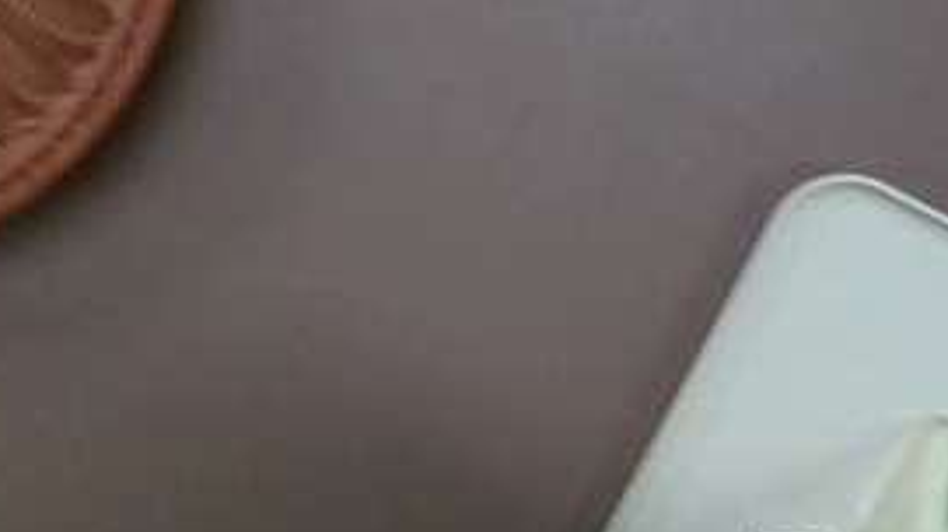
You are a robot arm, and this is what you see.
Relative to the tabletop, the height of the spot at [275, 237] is 0.0cm.
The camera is 59.1cm above the tabletop.
